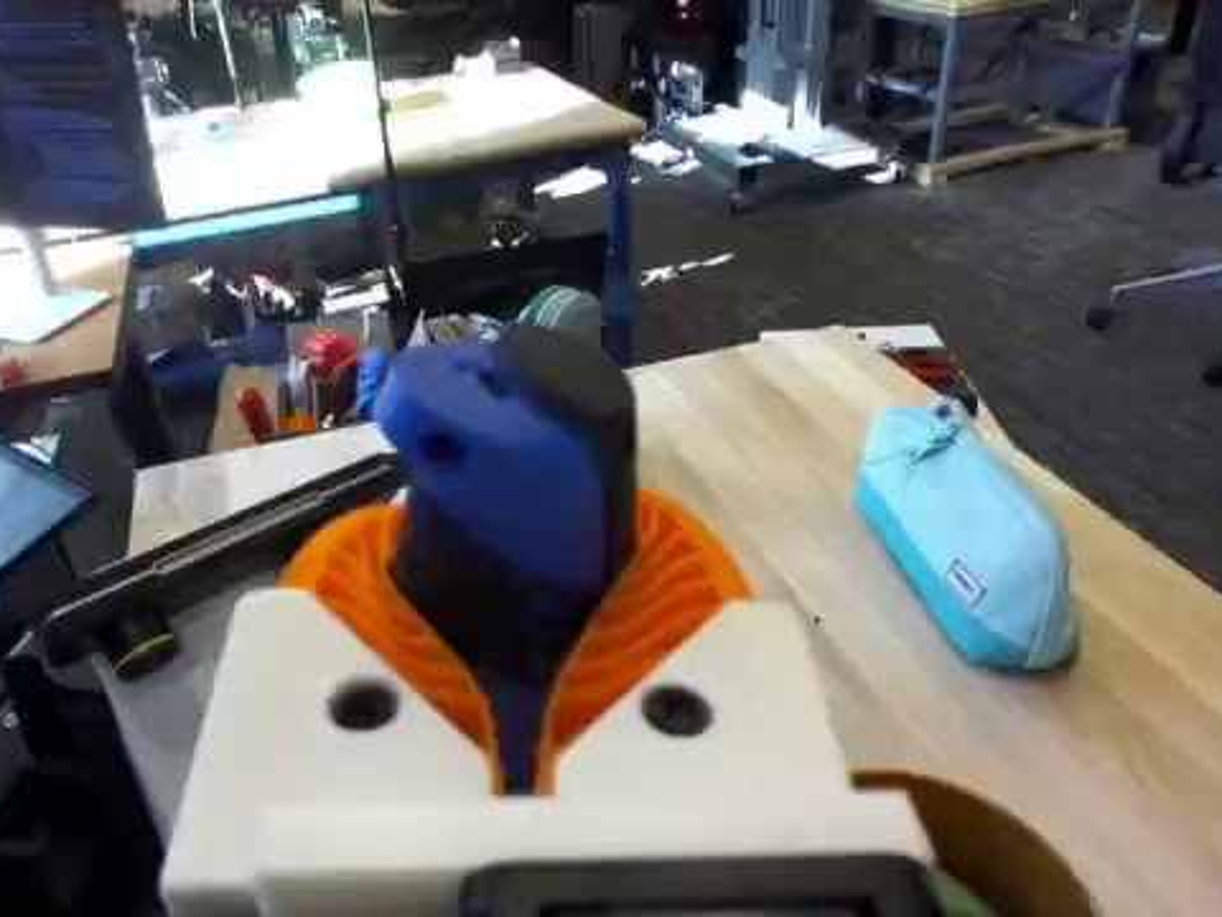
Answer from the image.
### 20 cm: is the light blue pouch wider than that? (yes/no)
No

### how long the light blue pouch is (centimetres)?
23 cm

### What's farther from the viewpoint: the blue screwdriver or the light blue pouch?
The light blue pouch

